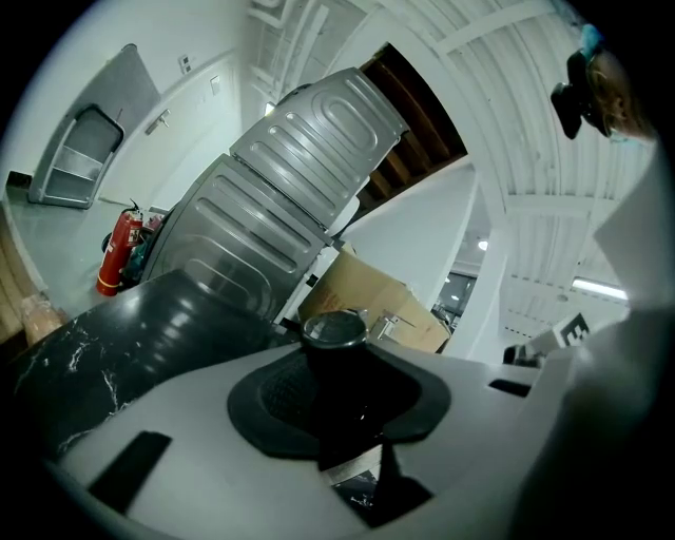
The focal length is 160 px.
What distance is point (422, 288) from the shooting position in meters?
1.039

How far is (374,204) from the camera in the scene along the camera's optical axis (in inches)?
77.35

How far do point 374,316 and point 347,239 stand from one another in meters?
1.949

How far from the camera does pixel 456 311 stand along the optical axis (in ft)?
11.198

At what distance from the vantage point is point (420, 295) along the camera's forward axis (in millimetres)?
1019

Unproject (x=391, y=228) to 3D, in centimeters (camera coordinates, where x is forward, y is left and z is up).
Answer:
(169.2, -63.4, 40.7)

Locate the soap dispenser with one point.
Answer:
[335,348]

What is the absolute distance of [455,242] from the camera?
101.9 centimetres

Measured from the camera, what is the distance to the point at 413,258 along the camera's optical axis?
1.242 m

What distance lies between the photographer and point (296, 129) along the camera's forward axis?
0.484 metres

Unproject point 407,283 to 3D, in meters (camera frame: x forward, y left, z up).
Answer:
(1.165, -0.564, -0.143)

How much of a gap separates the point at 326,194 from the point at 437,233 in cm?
107.0

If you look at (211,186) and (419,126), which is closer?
(211,186)

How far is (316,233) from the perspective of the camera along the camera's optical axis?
1.975 feet

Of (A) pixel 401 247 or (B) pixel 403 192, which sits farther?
(B) pixel 403 192

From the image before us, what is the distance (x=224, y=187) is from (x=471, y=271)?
14.637 feet

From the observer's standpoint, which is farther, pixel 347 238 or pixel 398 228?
pixel 347 238

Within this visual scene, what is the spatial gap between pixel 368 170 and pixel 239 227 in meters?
0.587
